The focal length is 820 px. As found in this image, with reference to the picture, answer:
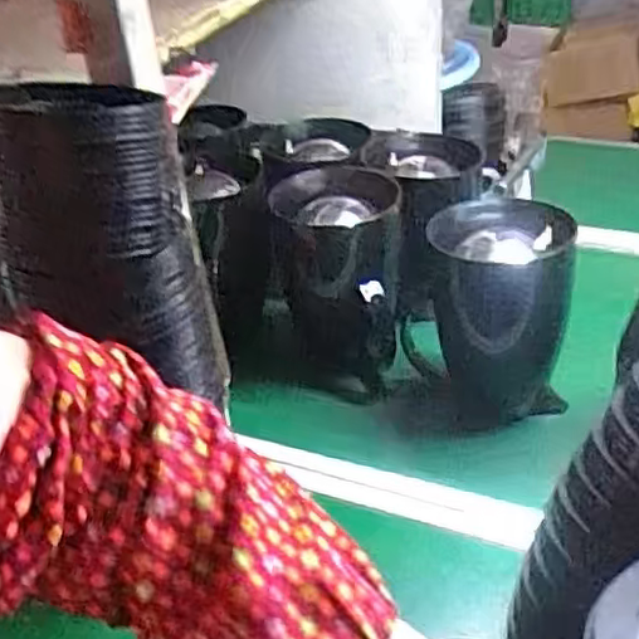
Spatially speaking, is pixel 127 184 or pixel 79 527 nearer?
pixel 79 527

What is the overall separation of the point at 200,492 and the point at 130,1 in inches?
13.66

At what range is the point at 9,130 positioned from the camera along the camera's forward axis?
1.604ft

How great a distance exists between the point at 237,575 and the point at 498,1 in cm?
194.9

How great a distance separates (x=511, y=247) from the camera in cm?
70.5

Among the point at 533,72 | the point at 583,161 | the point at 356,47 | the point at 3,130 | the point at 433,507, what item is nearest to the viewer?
the point at 3,130

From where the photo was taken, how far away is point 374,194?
2.583 ft

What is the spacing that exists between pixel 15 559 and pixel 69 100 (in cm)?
28.4

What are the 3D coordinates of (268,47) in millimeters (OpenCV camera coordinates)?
(-63, -340, 1059)

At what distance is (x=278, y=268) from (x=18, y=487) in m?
0.54

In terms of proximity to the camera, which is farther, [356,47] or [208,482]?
[356,47]

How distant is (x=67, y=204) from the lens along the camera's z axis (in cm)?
49.4

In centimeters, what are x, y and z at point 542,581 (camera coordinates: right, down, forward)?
(15.0, 17.6, 53.3)

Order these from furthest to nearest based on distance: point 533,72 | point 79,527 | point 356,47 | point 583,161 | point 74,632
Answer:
point 533,72
point 583,161
point 356,47
point 74,632
point 79,527

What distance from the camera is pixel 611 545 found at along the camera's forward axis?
19.41 inches

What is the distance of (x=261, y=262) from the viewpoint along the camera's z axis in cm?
84.9

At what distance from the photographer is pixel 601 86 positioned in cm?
205.3

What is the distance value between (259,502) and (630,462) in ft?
0.80

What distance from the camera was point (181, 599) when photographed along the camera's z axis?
14.35 inches

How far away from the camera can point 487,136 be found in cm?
106.1

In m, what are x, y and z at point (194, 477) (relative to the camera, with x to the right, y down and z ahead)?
(-0.057, 0.072, 0.373)

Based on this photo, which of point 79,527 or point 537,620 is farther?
point 537,620

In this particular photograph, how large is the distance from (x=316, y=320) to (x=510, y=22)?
147.3 cm
